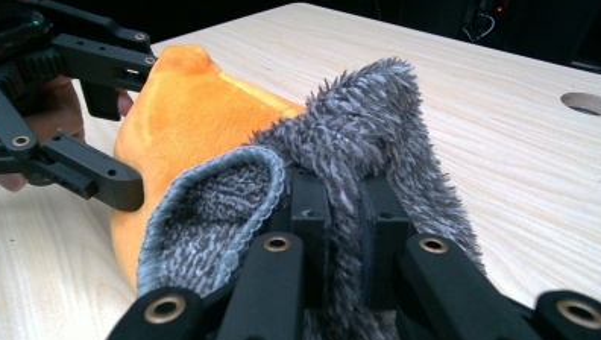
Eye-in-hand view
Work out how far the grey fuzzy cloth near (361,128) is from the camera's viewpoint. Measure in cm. 9.6 cm
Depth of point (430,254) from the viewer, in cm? 6.5 cm
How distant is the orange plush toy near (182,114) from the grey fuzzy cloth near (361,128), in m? 0.091 m
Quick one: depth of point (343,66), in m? 0.442 m
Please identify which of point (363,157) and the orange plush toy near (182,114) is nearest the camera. point (363,157)
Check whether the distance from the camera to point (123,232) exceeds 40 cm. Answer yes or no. no
